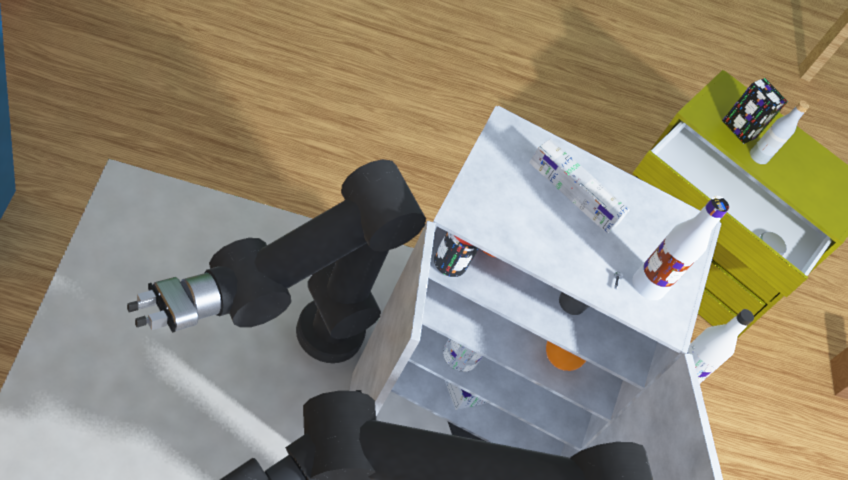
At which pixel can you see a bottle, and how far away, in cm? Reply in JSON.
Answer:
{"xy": [678, 251], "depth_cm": 150.1}

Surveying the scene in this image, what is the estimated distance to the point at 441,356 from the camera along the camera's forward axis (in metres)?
1.91

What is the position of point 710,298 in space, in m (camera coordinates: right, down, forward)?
(0.944, 0.193, 3.179)

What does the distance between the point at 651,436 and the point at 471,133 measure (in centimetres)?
196.7

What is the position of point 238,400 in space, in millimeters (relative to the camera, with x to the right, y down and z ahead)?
(-363, 314, 1888)

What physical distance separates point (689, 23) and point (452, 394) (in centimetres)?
277.0

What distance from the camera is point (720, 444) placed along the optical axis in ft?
9.81

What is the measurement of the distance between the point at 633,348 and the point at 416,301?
462 millimetres

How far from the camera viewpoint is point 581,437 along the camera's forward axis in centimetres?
189.1

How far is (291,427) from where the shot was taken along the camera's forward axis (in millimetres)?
1887

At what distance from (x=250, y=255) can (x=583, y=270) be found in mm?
570

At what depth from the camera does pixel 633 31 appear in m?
4.06

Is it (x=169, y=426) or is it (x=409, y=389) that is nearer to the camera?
(x=169, y=426)

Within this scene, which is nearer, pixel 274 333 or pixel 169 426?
pixel 169 426

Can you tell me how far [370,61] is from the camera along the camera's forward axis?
3513 mm

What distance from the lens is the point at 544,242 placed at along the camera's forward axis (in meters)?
1.61

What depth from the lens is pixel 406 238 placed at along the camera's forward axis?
1.68 meters

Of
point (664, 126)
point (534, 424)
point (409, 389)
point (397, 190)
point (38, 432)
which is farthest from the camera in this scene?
point (664, 126)
